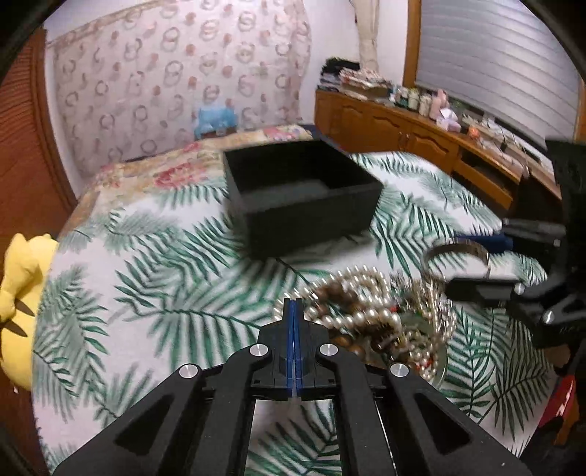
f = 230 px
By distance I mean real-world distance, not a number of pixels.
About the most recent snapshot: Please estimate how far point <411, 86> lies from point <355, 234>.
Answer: 197.0 centimeters or so.
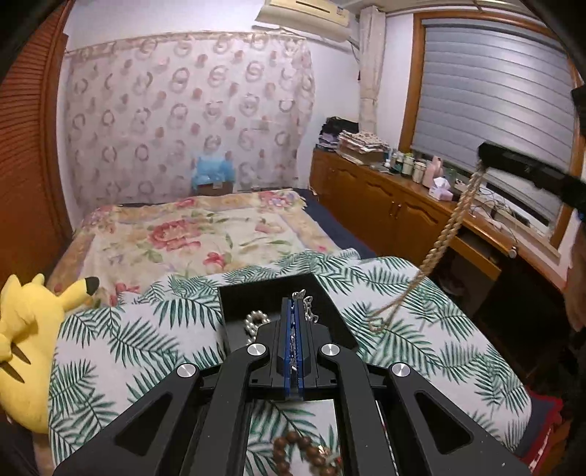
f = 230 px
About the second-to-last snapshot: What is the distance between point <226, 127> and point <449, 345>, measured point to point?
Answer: I'd say 196.8 centimeters.
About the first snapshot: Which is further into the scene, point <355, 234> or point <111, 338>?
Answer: Point <355, 234> is farther.
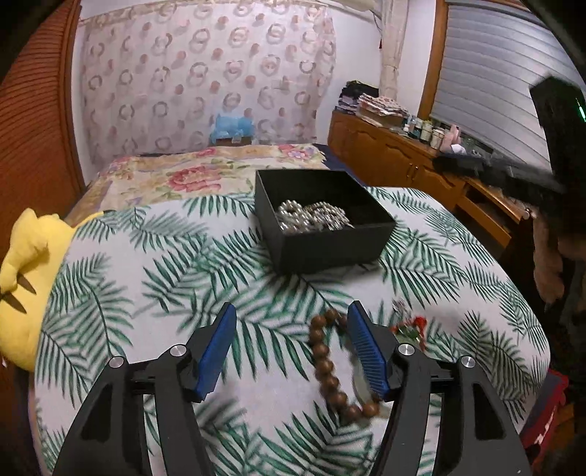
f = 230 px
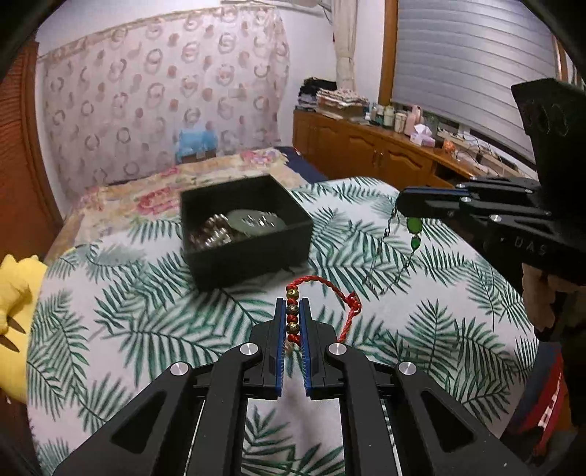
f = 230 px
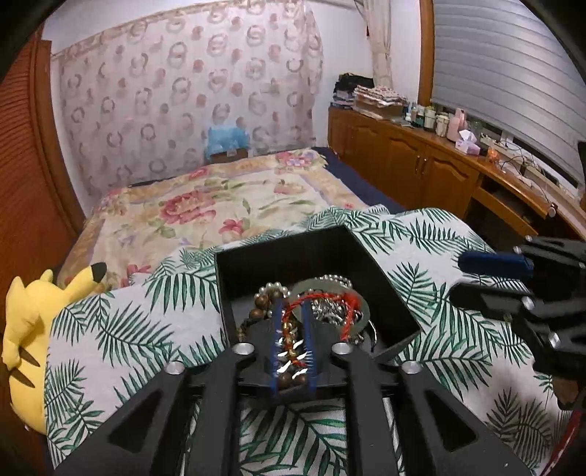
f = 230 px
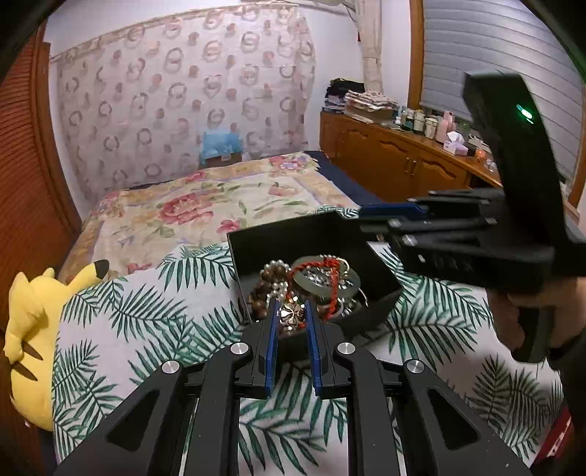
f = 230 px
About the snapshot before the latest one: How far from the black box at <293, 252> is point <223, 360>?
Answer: Close to 14.9 centimeters.
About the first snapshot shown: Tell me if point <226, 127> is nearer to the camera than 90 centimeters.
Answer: No
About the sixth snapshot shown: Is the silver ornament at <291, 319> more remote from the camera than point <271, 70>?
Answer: No
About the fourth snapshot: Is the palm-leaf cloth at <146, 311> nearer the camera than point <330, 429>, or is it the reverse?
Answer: The nearer one is point <330, 429>.
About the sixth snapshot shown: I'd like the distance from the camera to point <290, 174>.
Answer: Point <290, 174> sits about 118.9 centimeters away.
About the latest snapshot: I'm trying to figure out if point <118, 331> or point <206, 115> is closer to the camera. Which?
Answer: Going with point <118, 331>.
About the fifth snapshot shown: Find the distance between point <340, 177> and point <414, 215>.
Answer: Roughly 83.1 centimeters.
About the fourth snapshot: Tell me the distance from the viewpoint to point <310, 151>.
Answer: It's about 198.8 centimeters away.
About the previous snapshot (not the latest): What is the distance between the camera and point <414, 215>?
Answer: I'd say 32.9 centimeters.
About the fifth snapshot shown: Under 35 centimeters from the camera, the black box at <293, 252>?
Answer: Yes
